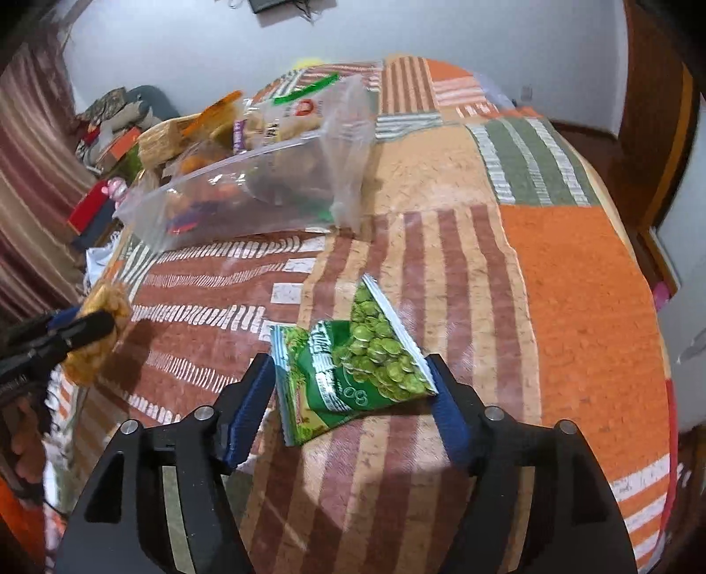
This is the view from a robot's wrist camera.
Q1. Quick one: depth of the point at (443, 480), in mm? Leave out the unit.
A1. 85

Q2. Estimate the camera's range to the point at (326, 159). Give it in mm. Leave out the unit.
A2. 141

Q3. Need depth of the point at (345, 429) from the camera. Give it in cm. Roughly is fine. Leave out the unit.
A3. 11

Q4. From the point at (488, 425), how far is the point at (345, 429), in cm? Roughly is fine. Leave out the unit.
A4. 6

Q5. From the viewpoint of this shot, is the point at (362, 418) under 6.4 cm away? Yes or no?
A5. No.

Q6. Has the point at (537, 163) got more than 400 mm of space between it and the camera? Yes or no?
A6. No.

